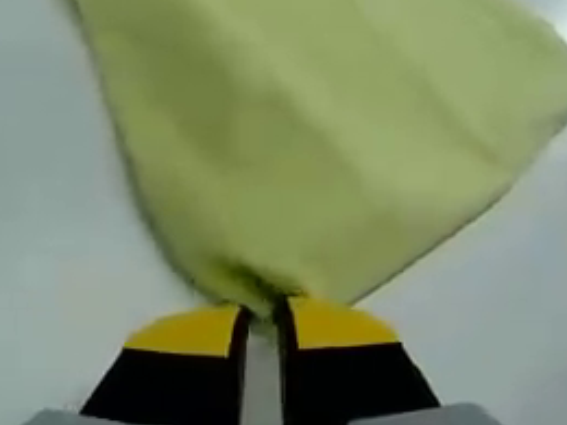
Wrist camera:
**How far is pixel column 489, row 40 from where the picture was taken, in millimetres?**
The camera is 289 mm from pixel column 489, row 40.

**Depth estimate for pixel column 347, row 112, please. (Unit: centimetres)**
Pixel column 347, row 112 sits about 18.1 cm away.

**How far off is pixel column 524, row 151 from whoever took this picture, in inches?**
It's 9.6 in away.

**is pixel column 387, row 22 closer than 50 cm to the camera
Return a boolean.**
true

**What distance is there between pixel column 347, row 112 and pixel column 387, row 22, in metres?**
approx 0.093 m

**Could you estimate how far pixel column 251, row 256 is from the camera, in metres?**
About 0.133 m from the camera.

